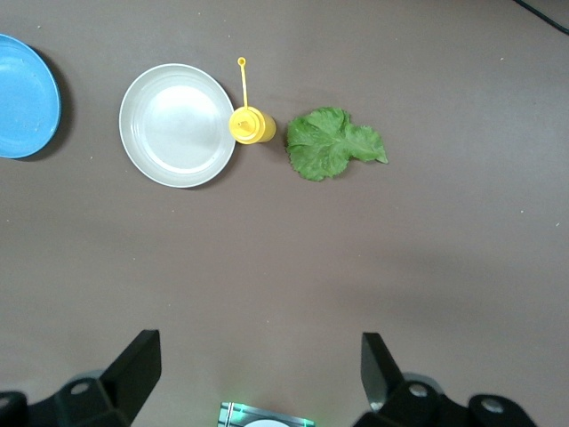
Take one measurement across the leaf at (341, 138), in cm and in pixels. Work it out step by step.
Actual size: about 14.4 cm
Opposite edges: (288, 152), (373, 130)
Size in pixels = sqrt((373 - 288)^2 + (152 - 130)^2) = 88 px
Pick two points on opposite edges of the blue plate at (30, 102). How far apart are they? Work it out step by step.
Actual size: about 17.2 cm
Opposite edges: (30, 48), (30, 154)
Size in pixels = 154 - 48 = 106 px
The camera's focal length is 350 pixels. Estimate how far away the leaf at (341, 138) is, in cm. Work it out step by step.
Depth = focal length * actual size / size in pixels = 350 * 14.4 / 88 = 57.3 cm
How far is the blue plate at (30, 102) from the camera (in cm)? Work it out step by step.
Depth = focal length * actual size / size in pixels = 350 * 17.2 / 106 = 56.8 cm
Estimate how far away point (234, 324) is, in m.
0.66
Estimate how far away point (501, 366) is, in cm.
63.9
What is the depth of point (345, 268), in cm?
62.1
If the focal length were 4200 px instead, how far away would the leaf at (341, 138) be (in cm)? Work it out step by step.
Depth = focal length * actual size / size in pixels = 4200 * 14.4 / 88 = 687.3 cm
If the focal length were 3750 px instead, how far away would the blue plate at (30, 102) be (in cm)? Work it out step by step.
Depth = focal length * actual size / size in pixels = 3750 * 17.2 / 106 = 608.5 cm
